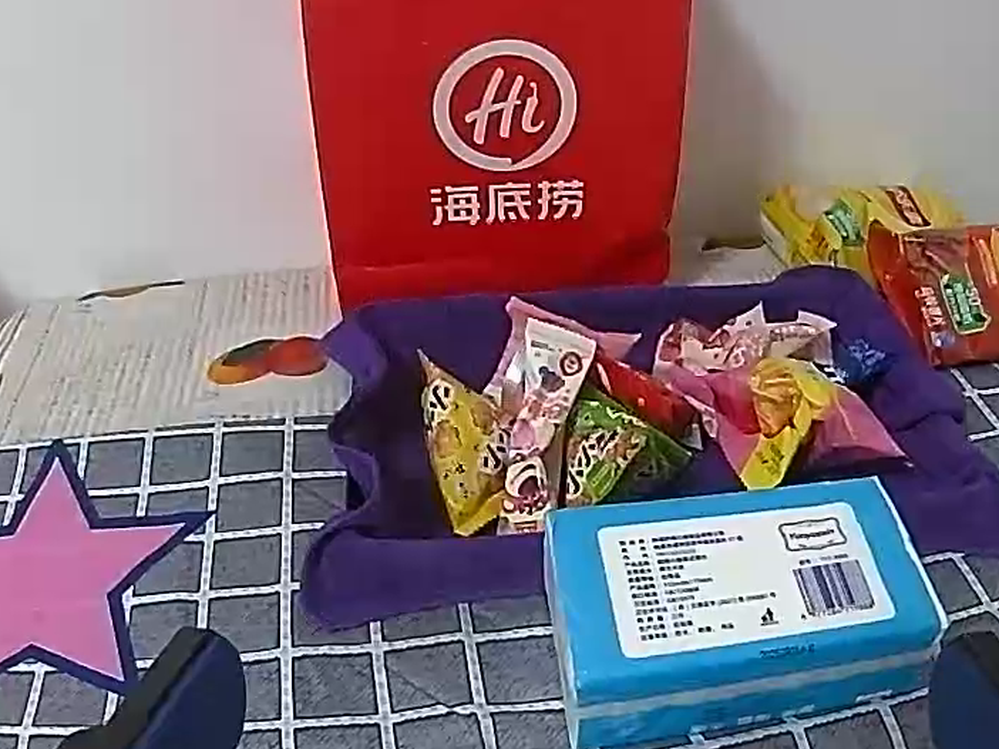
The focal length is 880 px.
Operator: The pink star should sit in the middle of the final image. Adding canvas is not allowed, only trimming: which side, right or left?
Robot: Right.
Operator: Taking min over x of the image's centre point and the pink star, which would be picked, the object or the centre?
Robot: The object.
